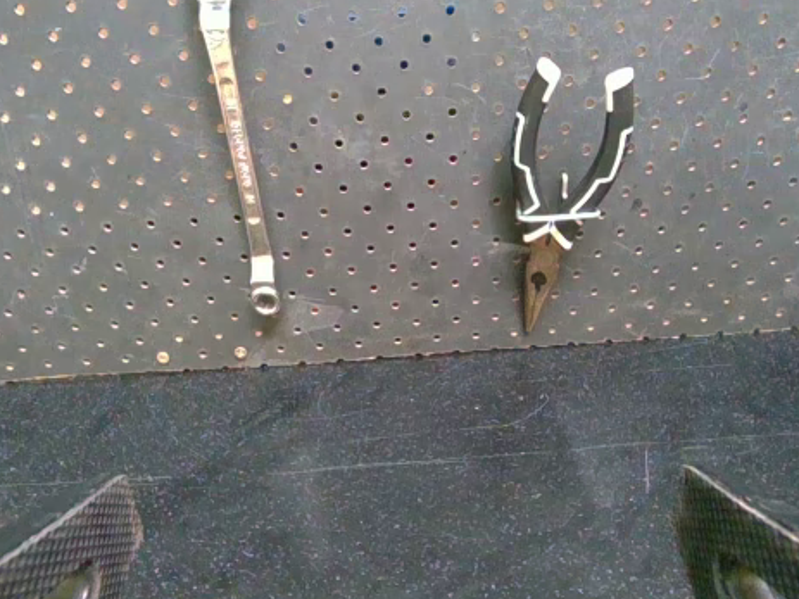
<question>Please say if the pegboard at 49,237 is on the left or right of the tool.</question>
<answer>left</answer>
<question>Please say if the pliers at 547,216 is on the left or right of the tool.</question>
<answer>right</answer>
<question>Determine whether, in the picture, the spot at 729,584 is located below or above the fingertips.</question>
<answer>below</answer>
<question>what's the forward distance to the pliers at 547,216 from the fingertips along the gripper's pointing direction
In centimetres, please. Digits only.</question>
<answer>22.8</answer>
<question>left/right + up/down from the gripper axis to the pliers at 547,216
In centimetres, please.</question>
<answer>right 7.1, then down 2.2</answer>
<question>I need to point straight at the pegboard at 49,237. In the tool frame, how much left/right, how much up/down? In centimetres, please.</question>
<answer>left 22.2, then down 4.3</answer>
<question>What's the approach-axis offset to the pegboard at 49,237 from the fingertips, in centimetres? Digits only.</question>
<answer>23.2</answer>
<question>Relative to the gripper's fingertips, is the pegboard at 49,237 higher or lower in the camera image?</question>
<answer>higher</answer>
